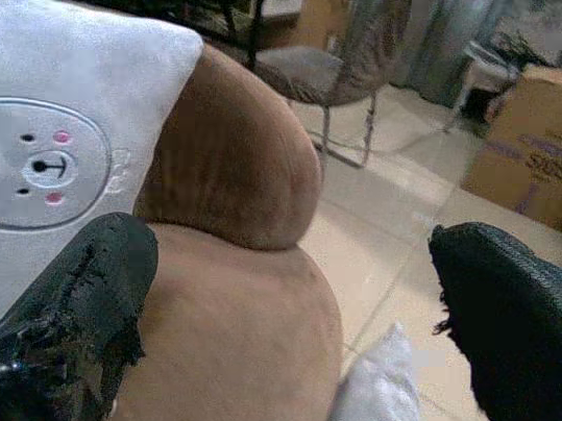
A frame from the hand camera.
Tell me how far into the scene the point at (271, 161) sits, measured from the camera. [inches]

Looks like 27.8 in.

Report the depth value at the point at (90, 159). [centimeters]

Approximately 29.0 cm.

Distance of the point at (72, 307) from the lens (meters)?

Somewhere near 0.064 m.

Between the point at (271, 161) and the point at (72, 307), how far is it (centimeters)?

That's roughly 64.9 cm.

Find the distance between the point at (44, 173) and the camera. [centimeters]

27.3 cm from the camera.

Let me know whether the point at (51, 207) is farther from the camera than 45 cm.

No

